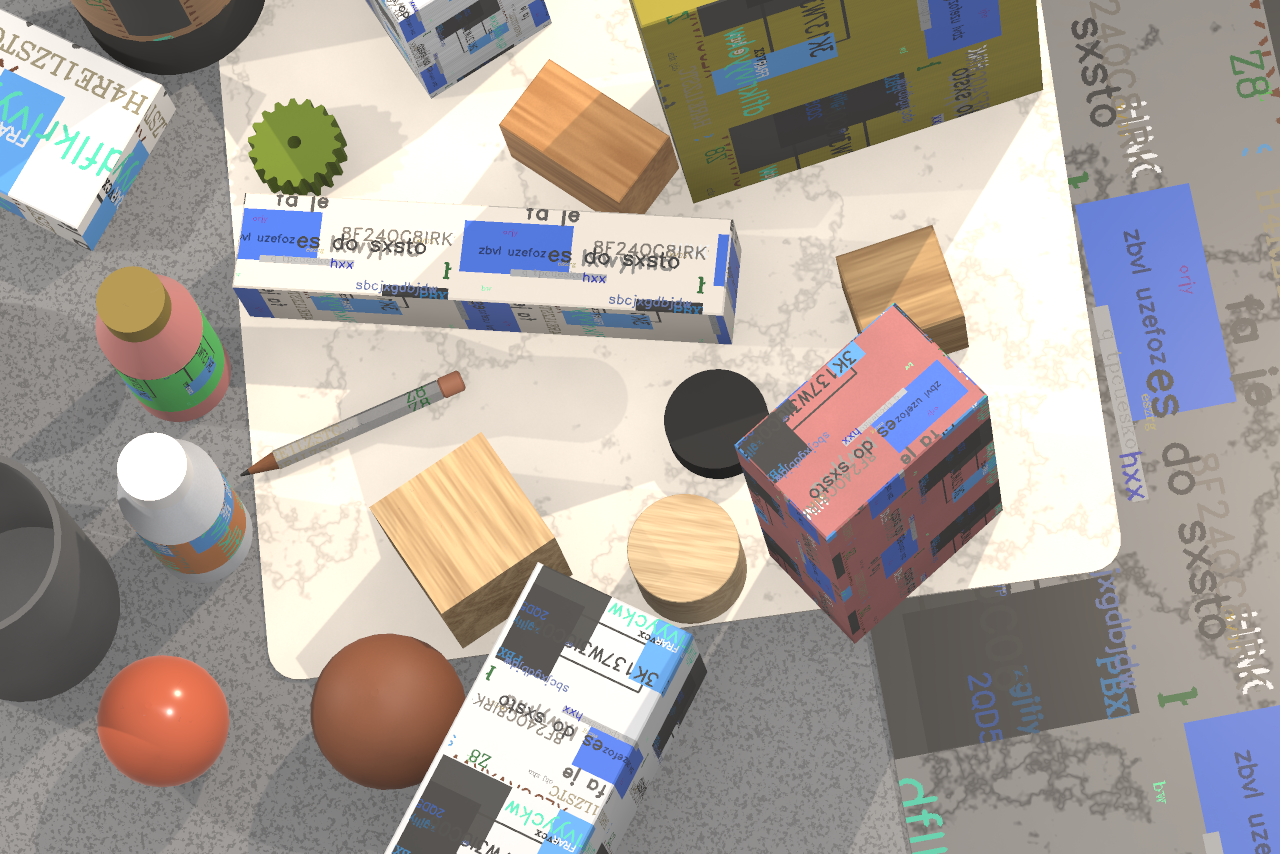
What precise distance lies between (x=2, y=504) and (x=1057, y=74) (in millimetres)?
1005

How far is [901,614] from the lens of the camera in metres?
2.617

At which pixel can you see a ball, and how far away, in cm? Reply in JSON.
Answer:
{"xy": [385, 709], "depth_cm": 182.5}

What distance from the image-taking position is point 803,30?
5.924ft

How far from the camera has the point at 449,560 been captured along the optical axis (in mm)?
1848

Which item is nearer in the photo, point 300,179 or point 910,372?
point 910,372

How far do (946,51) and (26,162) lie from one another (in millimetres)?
419

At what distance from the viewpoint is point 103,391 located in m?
1.954

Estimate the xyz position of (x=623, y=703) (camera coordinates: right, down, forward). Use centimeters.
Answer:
(-0.7, 11.5, 181.3)

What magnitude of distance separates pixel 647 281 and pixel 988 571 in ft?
0.636

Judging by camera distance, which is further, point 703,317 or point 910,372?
point 703,317

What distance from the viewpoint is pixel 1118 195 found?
8.801 ft

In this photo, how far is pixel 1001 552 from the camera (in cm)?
188.1

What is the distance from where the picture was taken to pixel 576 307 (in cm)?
189.6

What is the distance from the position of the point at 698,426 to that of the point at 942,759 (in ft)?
2.407

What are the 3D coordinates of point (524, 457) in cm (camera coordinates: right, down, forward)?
(-5.1, 1.3, 192.0)

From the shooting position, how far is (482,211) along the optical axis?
1.914m
